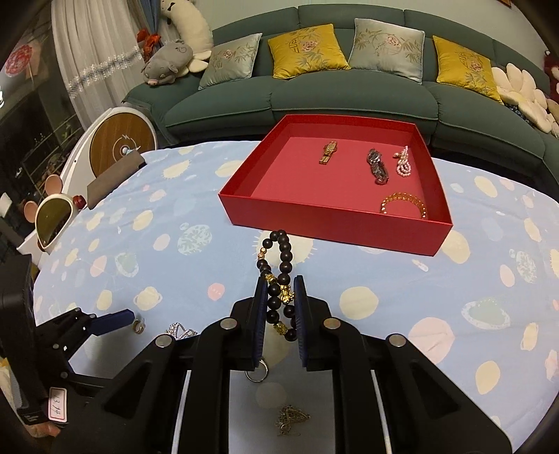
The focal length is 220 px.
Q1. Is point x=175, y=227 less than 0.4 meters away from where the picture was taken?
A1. yes

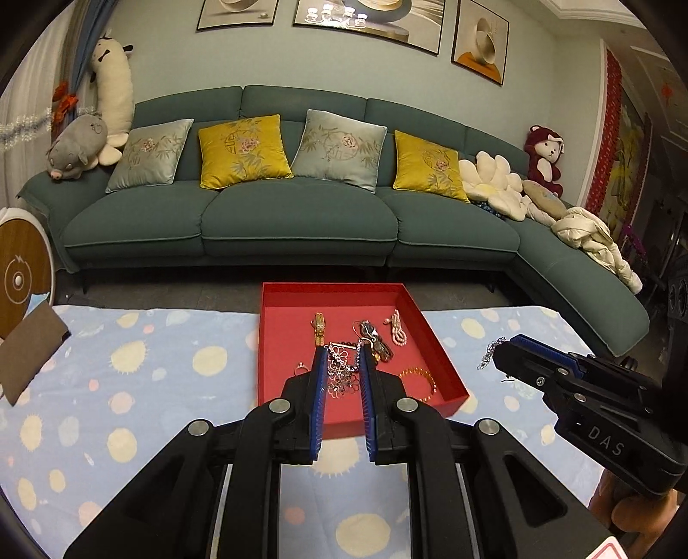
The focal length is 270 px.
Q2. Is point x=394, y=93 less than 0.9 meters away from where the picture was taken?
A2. no

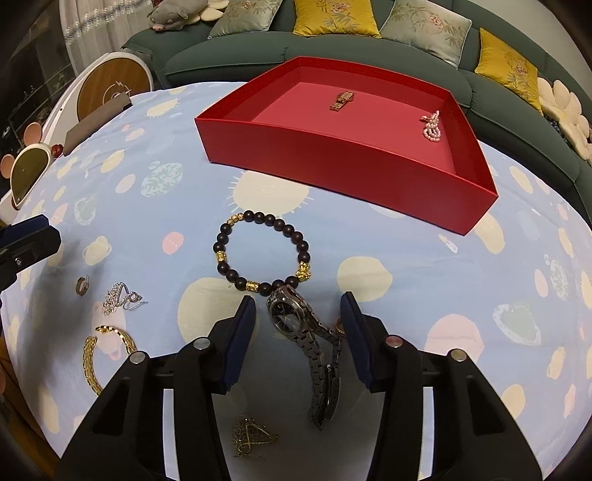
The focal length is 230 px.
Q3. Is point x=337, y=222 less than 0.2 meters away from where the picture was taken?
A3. yes

